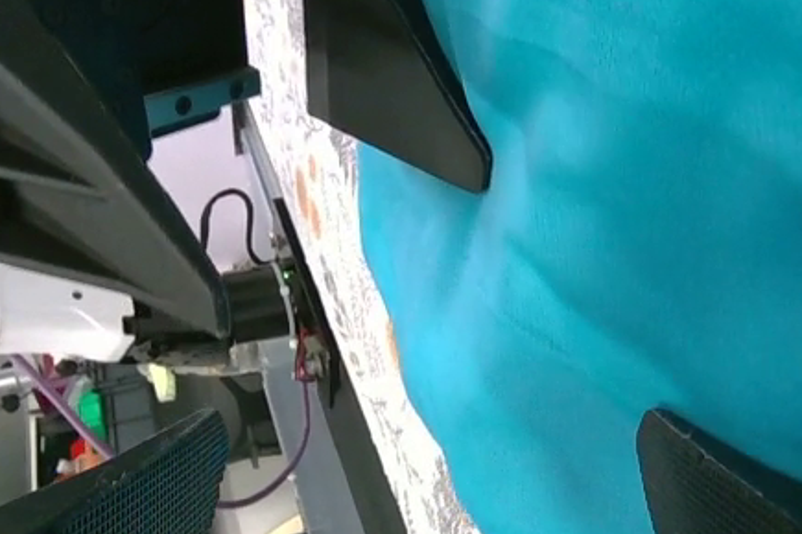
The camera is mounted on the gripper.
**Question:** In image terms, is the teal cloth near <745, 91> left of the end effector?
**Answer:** No.

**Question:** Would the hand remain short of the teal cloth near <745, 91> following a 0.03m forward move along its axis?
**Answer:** No.

